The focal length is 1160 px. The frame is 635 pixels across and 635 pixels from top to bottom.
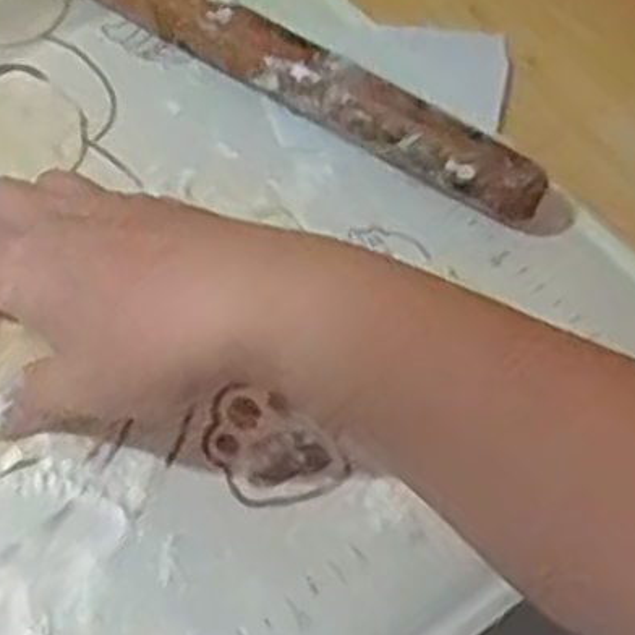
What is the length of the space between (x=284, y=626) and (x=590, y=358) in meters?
0.125

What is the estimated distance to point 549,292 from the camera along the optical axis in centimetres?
46.3

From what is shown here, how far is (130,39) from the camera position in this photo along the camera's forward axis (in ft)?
1.638

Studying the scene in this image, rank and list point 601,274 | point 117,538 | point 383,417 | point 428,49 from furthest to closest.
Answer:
point 428,49 > point 601,274 > point 117,538 > point 383,417

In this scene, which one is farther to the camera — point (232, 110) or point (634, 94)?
point (634, 94)

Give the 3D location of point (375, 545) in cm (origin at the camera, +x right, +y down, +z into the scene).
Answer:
(1.7, 7.2, 39.6)

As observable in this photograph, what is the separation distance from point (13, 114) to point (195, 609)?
211 millimetres

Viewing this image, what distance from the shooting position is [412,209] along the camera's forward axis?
0.471 meters

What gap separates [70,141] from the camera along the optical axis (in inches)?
18.23

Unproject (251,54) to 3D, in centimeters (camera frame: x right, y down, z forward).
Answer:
(-2.7, -11.0, 47.8)

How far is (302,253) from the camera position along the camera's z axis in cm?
34.4

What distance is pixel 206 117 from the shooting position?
477mm

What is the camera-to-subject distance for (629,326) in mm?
461

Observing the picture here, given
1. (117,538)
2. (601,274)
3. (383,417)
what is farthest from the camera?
(601,274)

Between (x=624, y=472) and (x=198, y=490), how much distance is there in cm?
13.6

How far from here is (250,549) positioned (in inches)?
15.21

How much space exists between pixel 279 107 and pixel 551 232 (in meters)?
0.120

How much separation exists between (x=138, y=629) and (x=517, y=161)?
0.732 ft

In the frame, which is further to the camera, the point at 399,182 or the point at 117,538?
the point at 399,182

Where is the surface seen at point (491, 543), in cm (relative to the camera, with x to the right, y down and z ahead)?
(4.8, 6.3, 35.3)

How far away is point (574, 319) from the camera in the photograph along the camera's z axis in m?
0.457

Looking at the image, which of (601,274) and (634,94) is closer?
(601,274)

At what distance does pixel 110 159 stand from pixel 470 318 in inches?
7.34
